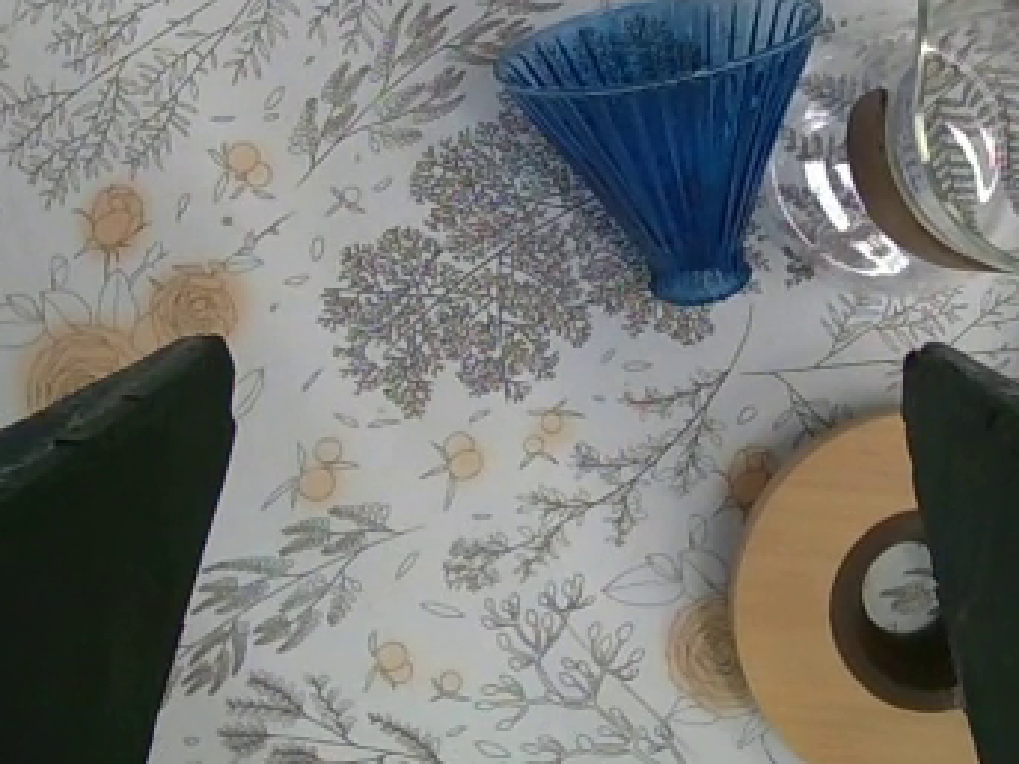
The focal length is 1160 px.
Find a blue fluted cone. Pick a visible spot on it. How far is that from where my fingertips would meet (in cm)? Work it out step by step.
Where the fingertips would meet: pixel (559, 367), depth ≈ 14.9 cm
Blue fluted cone: pixel (661, 93), depth ≈ 29.6 cm
Forward = object depth - fingertip depth = 29.6 - 14.9 = 14.7 cm
Right of the fingertips ≈ 2.4 cm
Down from the fingertips ≈ -5.0 cm
Straight-line distance = √(forward² + right² + down²) = √(14.7² + 2.4² + (-5.0)²) = 15.7 cm
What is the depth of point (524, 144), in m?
0.38
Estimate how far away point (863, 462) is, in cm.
35.0
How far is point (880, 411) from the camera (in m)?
0.38
